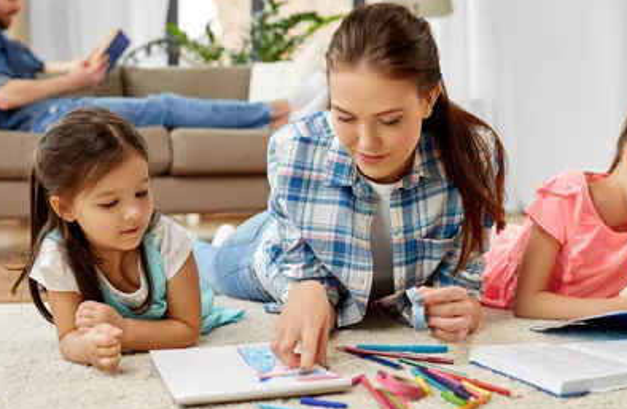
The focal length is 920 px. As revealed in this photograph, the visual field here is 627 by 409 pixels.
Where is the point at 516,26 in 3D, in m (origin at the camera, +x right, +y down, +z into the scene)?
(1.20, -1.06, 5.40)

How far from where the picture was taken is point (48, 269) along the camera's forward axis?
4.37 ft

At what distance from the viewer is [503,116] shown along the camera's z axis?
5.38 m

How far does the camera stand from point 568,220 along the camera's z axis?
1576 millimetres

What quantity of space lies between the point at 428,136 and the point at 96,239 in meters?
0.54

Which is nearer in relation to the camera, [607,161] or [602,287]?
[602,287]

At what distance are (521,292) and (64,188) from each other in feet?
2.62

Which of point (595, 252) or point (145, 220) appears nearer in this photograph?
point (145, 220)

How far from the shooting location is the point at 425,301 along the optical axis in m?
1.35

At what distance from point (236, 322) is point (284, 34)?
370 cm

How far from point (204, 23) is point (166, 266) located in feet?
14.7

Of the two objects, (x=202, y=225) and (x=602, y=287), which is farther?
(x=202, y=225)

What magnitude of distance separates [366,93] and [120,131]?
371 millimetres

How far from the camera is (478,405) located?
1009mm

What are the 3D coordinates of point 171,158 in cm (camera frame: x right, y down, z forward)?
(-50, -16, 324)

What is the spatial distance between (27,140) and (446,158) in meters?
1.98

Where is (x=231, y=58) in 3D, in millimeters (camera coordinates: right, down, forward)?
(-456, -817, 5164)

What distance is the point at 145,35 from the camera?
17.6 ft

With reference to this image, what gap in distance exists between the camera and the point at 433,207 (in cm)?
146

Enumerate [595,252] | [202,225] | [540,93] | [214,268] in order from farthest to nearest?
[540,93] > [202,225] > [214,268] > [595,252]

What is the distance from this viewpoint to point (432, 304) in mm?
1360

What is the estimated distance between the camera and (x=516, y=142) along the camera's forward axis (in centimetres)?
541

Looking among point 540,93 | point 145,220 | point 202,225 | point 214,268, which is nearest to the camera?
point 145,220
